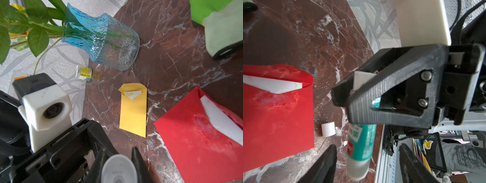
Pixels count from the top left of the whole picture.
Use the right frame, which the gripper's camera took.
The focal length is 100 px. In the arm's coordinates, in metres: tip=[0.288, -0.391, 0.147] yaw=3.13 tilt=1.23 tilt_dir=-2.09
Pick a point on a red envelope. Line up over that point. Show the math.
Red envelope: at (263, 118)
Going straight down, the gripper lands at: (301, 149)
Gap right in the picture ≈ -0.060 m
Gap up in the picture ≈ 0.033 m
Picture right, in the arm's axes = (cos(yaw), sin(yaw)) = (cos(3.13), sin(3.13)) = (-1.000, 0.012)
Picture up, in the arm's axes = (-sin(yaw), cos(yaw)) = (-0.012, -1.000)
Move = gap right × picture right + gap up × picture up = -0.060 × (-1.000, 0.012) + 0.033 × (-0.012, -1.000) = (0.060, -0.034) m
Target = tip + move = (0.288, -0.391) + (0.060, -0.034) = (0.348, -0.425) m
Length of the move = √(0.060² + (-0.034)²) = 0.069 m
Lined up before the move (within 0.02 m)? 0.069 ≥ 0.02, so no
